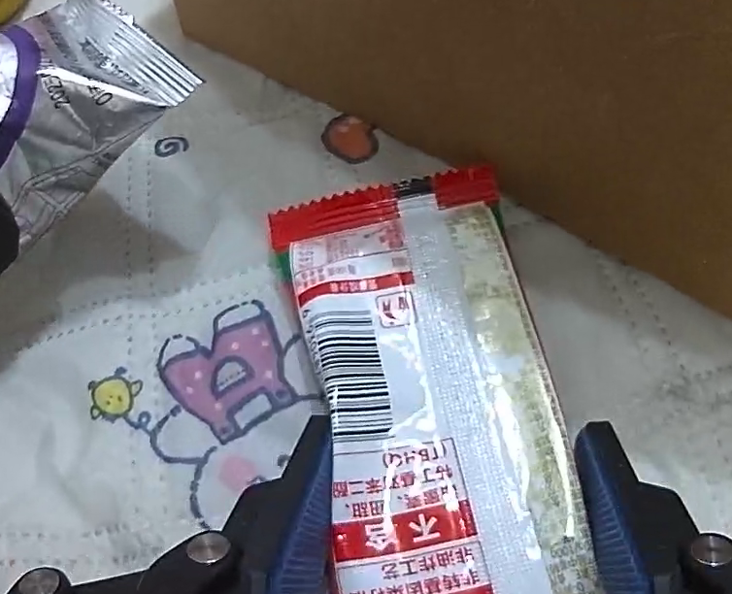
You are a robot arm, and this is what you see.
(1) which is deeper the flat red-and-white sachet @ column 446, row 486 or the point at column 178, row 266
Solution: The point at column 178, row 266
(2) What's farther from the viewpoint: the point at column 181, row 286 or the point at column 522, row 97?
Solution: The point at column 181, row 286
(3) How far is the point at column 243, row 447 from me, looking through this camera, in cm?
Solution: 12.6 centimetres
(4) how far the point at column 181, row 286 from the flat red-and-white sachet @ column 446, row 486
I need it in cm.
Solution: 8.4 centimetres
(5) depth from camera for the point at column 695, row 439
I need it in cm.
Solution: 11.5 centimetres
(6) Could you estimate how far the point at column 439, row 17 is from the camera, in cm?
Solution: 11.4 centimetres
(7) For this image, determine the depth of the point at column 233, row 474. I need it in cm.
Solution: 12.3 centimetres
